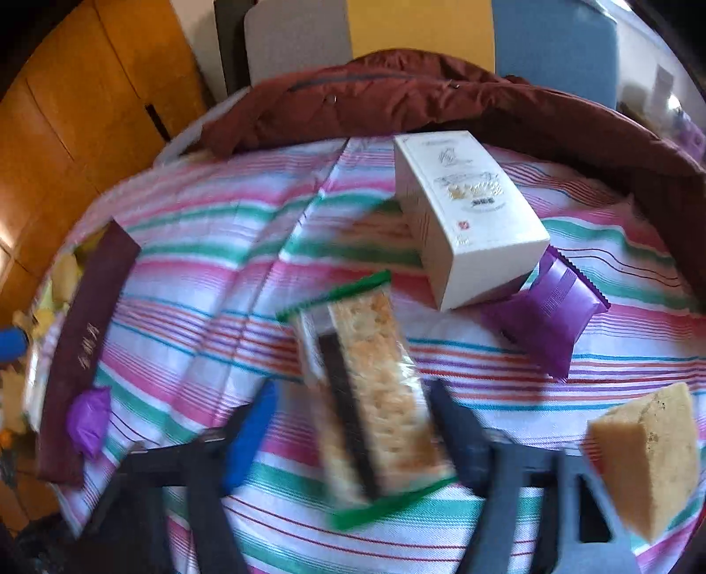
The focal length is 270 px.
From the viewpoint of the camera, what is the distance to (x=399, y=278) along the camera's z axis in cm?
15.4

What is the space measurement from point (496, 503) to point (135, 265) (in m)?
0.332

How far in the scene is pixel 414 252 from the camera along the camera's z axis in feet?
0.526

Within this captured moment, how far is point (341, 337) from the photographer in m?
0.120

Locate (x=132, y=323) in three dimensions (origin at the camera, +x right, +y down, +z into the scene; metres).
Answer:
(-0.193, 0.013, 0.180)

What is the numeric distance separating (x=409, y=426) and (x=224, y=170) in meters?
0.314

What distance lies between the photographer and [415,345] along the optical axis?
0.441 ft

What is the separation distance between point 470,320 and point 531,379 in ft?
0.154

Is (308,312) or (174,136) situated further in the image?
(174,136)

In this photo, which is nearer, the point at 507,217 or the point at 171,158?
the point at 507,217

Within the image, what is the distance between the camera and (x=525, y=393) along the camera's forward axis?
11.3 centimetres

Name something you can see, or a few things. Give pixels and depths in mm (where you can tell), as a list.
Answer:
- white carton [467,221]: 104 mm
- cracker pack [370,398]: 106 mm
- striped bedspread [221,273]: 191 mm
- yellow sponge block [649,455]
- purple sachet [547,317]: 106 mm

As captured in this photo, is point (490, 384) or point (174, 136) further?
point (174, 136)

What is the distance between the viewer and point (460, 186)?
0.373ft

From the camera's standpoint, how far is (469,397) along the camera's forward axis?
118 millimetres

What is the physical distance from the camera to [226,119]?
0.711 ft

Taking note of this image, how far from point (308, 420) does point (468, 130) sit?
0.929ft

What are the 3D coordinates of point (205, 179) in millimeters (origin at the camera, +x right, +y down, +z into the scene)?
(-174, -154, 264)
